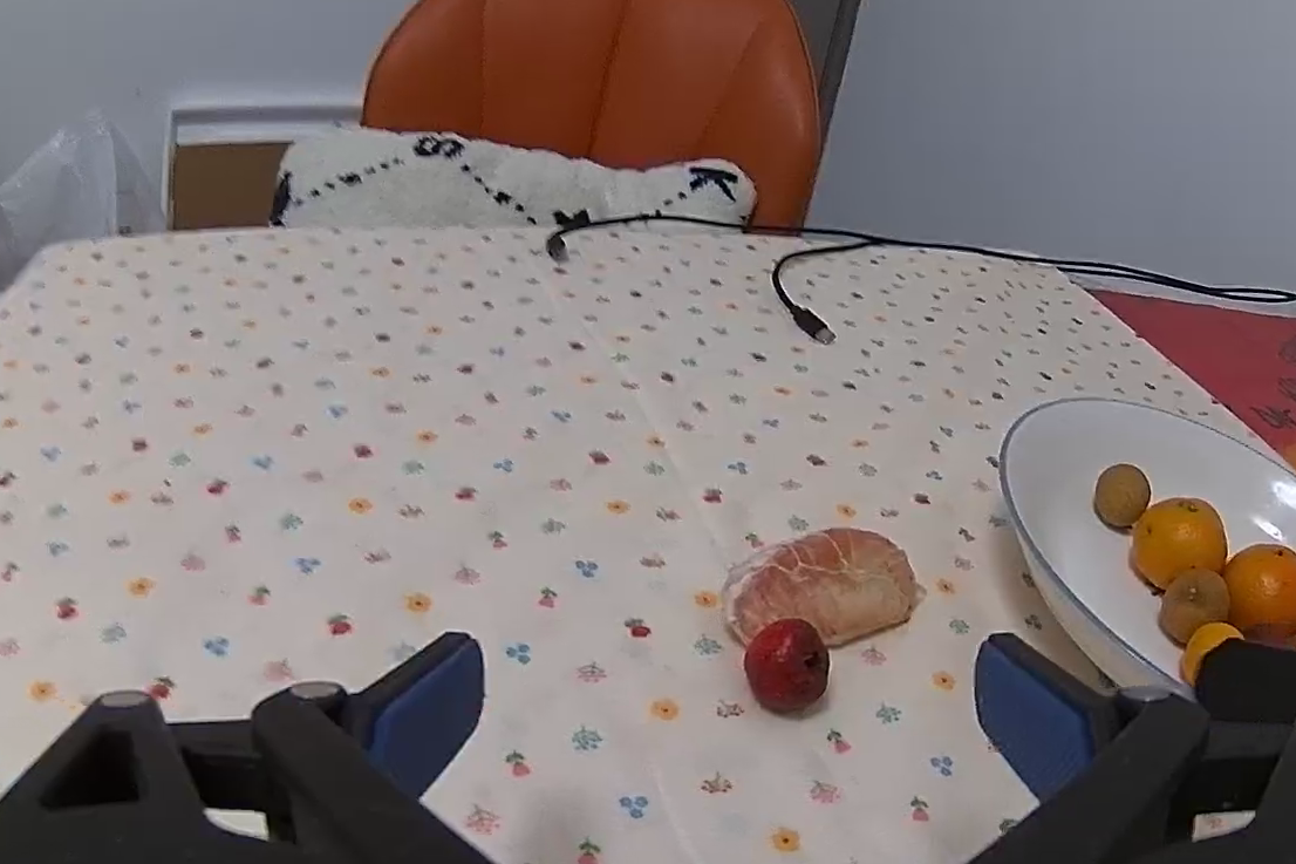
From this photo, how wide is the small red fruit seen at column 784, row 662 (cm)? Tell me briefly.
It's about 2.3 centimeters across.

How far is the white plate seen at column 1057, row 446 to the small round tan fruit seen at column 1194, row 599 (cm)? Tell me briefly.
roughly 9.3 centimeters

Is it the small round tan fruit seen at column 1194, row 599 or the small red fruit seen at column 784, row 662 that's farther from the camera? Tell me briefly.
the small round tan fruit

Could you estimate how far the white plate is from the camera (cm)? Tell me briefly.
Roughly 35.0 centimeters from the viewpoint.

